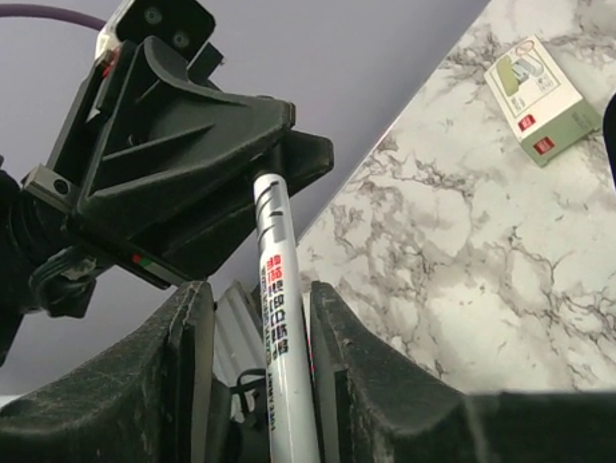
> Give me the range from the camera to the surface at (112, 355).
Depth: 0.094 metres.
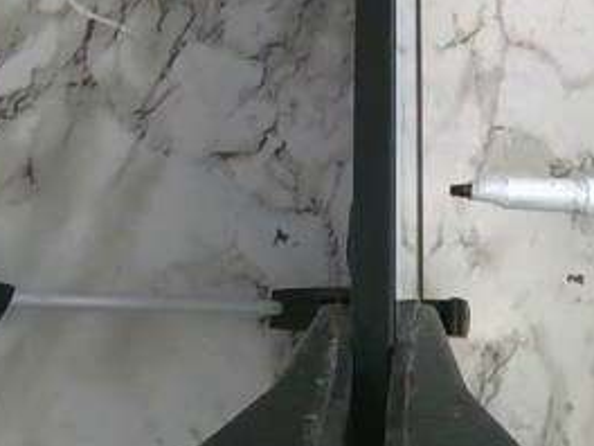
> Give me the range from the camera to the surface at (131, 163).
Depth: 0.318 metres.
